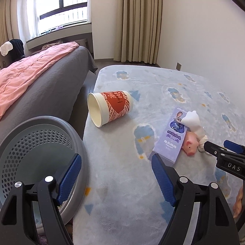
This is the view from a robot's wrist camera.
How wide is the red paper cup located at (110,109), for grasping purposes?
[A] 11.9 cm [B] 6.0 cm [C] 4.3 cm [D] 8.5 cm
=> B
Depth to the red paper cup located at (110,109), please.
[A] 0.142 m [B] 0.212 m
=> B
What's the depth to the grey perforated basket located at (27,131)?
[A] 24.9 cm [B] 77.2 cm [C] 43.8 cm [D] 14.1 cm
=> A
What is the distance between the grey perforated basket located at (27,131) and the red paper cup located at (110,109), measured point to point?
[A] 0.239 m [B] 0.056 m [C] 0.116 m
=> A
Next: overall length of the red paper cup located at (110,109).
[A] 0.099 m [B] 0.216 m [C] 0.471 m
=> A
